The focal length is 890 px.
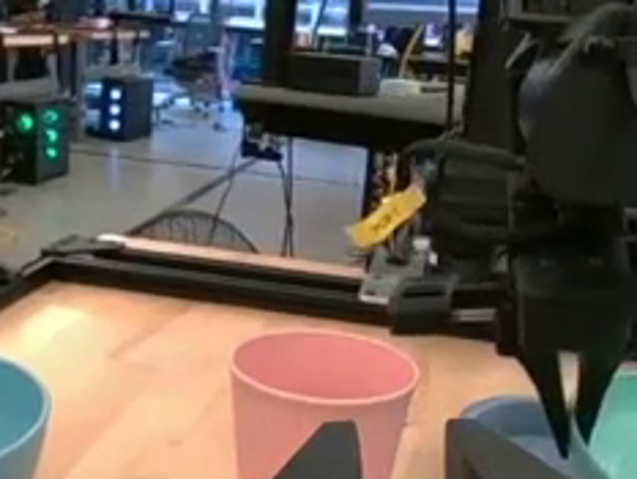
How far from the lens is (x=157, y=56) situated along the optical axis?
5.120 meters

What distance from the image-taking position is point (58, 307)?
0.721 meters

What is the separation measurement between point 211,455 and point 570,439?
199 mm

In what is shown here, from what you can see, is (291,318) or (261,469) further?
(291,318)

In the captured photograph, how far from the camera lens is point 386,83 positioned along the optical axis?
4.237ft

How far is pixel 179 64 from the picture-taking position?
16.619 feet

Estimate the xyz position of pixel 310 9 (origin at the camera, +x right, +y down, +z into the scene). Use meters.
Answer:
(-0.012, -0.329, 1.294)

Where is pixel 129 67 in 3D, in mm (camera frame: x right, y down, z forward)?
(-1081, -981, 5126)

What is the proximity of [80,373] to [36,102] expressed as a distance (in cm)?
397.4

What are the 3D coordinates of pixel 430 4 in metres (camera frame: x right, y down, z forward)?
(0.168, -0.351, 1.351)

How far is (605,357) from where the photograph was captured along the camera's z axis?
1.361 feet

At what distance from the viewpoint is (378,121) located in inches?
47.13

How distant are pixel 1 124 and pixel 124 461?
410.8cm

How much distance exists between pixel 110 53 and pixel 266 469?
16.616 ft

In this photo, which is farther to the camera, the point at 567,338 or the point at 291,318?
the point at 291,318

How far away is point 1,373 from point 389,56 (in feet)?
3.191

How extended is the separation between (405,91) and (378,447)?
0.979m

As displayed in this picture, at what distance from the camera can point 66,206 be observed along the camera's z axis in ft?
12.553

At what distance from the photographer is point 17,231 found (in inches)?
133.74

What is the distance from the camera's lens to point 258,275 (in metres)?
0.814
